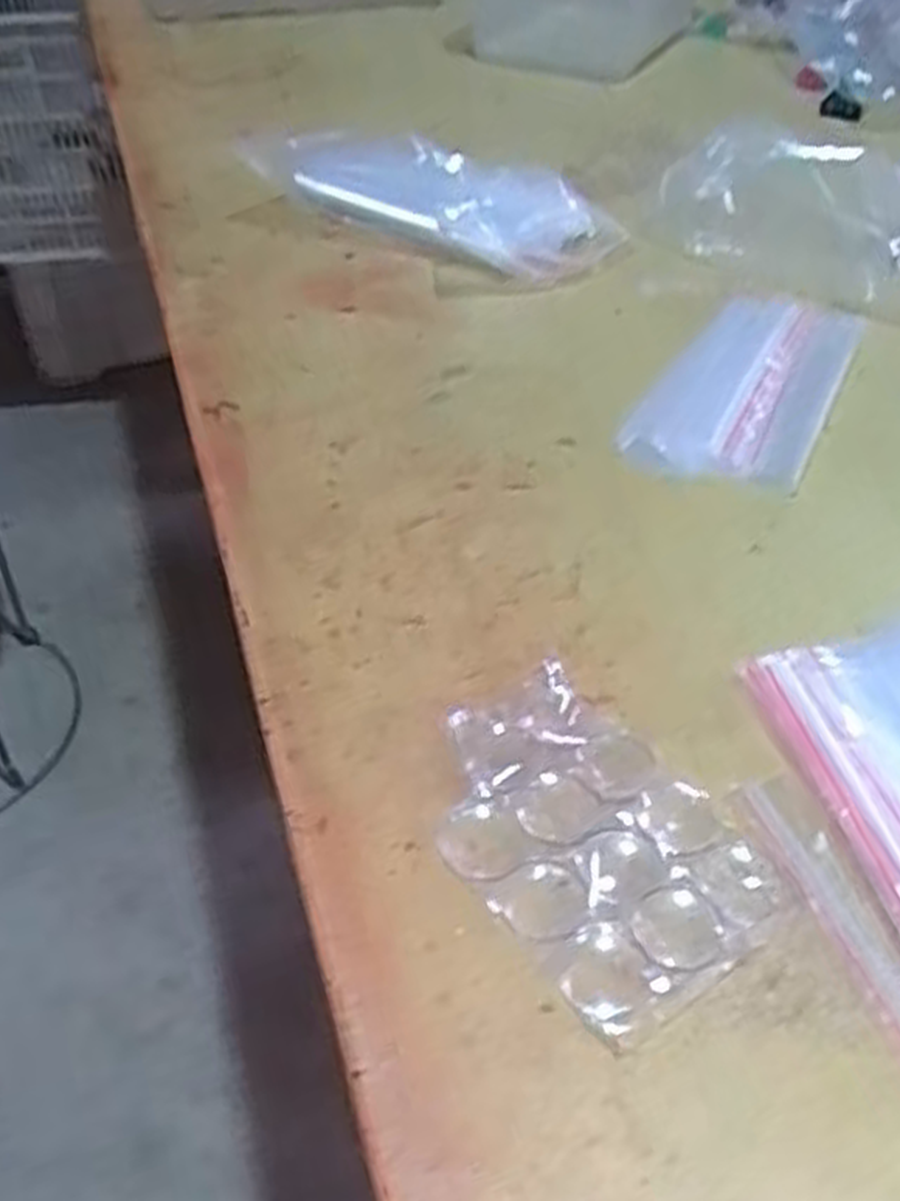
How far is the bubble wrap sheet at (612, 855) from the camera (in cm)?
40.1
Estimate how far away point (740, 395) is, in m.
0.620
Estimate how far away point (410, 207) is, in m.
0.717
